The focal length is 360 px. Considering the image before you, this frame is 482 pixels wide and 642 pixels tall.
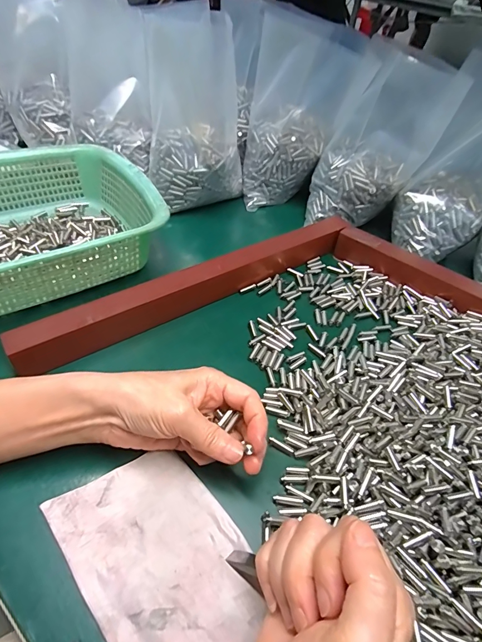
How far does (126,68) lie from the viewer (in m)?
0.478

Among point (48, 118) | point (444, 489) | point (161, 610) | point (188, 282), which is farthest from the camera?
point (48, 118)

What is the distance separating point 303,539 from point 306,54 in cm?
49.4

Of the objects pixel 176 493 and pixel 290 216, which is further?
pixel 290 216

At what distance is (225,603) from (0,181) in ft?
2.015

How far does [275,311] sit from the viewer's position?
1.272 feet

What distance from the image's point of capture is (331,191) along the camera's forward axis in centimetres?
48.2

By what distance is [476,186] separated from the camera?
0.462 meters

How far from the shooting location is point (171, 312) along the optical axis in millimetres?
368

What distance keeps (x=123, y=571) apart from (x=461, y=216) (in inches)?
18.49

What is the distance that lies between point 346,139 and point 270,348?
33.1 centimetres

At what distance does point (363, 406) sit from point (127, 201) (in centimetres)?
36.5

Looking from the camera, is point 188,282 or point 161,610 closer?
point 161,610

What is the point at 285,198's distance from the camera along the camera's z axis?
55.7 cm

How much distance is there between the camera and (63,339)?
309 mm

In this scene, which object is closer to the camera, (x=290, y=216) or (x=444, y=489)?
(x=444, y=489)

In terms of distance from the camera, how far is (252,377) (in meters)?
0.335

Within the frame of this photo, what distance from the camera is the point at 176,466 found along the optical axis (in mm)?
271

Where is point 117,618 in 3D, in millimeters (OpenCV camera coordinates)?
(-70, 169, 209)

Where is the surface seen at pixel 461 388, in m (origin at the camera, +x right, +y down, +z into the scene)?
(0.199, 0.060, 0.324)

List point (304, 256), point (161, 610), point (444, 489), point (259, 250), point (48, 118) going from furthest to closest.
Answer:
point (48, 118), point (304, 256), point (259, 250), point (444, 489), point (161, 610)

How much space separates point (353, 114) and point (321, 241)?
0.550 ft

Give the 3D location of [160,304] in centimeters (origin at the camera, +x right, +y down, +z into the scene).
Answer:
(-7.8, -1.6, 34.9)
